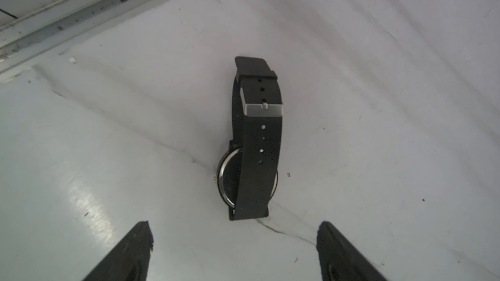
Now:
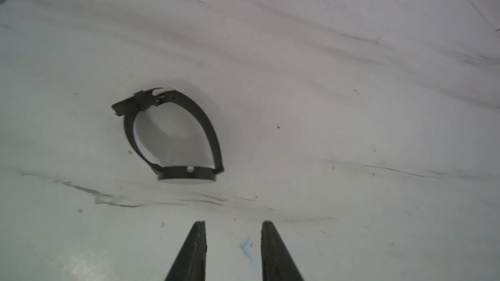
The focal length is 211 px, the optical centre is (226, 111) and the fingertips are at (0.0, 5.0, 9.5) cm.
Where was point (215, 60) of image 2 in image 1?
[388, 106]
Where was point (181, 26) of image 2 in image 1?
[369, 58]
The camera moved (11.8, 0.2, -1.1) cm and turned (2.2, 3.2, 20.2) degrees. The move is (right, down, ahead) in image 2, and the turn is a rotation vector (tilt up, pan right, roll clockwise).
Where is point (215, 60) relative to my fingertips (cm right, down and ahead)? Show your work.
In image 1: (388, 106)
Lens distortion: small
Without the rotation = (388, 106) rotated by (-2.2, -3.2, -20.2) degrees = (360, 63)
Shift in x = 360 - 215 = 145 px
Pixels from centre = 360 - 226 = 134 px
Depth = (focal length × move right - pixels from centre × move ahead) / shift = (211 × 11.8 - 134 × (-1.1)) / 145 = (2489.8 - (-147.4)) / 145 = 2637.2 / 145 = 18.2 cm
Right of the camera ≈ -1.0 cm
Down from the camera ≈ -4.1 cm
From the fingertips = (right, down, depth) - fingertips = (-1.0, -4.1, 18.2) - (0.0, 5.0, 9.5) = (-1.0, -9.1, 8.7) cm
Between the fingers? no
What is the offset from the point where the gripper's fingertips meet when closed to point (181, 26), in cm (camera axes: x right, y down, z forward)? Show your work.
In image 1: (369, 58)
Lens distortion: small
Without the rotation = (369, 58) rotated by (-2.2, -3.2, -20.2) degrees = (327, 26)
Shift in x = 327 - 181 = 146 px
Pixels from centre = 327 - 226 = 101 px
Depth = (focal length × move right - pixels from centre × move ahead) / shift = (211 × 11.8 - 101 × (-1.1)) / 146 = (2489.8 - (-111.1)) / 146 = 2600.9 / 146 = 17.8 cm
Right of the camera ≈ -3.8 cm
Down from the camera ≈ -6.8 cm
From the fingertips = (right, down, depth) - fingertips = (-3.8, -6.8, 17.8) - (0.0, 5.0, 9.5) = (-3.8, -11.8, 8.3) cm
Between the fingers? no
